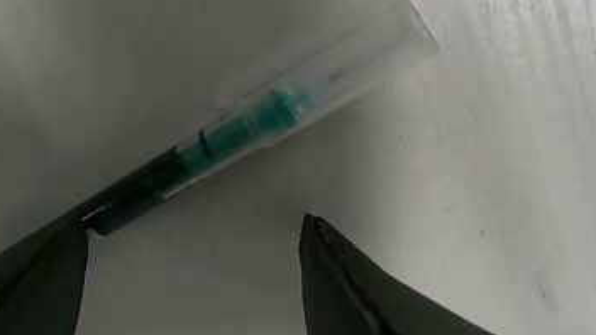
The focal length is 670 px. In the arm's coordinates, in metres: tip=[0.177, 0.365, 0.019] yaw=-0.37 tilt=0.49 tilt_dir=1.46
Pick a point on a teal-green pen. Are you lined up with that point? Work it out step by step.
Teal-green pen: at (254, 124)
Going straight down, the gripper lands at: (197, 219)
Offset right in the picture ≈ 0.012 m
Offset up in the picture ≈ 0.026 m
Picture right, in the arm's axes = (cos(yaw), sin(yaw)) = (cos(-0.37), sin(-0.37)) = (0.932, -0.362)
Picture up, in the arm's axes = (-sin(yaw), cos(yaw)) = (0.362, 0.932)
Move = offset right × picture right + offset up × picture up = 0.012 × (0.932, -0.362) + 0.026 × (0.362, 0.932) = (0.021, 0.020) m
Goal = tip + move = (0.177, 0.365) + (0.021, 0.020) = (0.198, 0.385) m
Length of the move = √(0.021² + 0.020²) = 0.029 m
Lined up (within 0.02 m)? 0.029 ≥ 0.02, so no
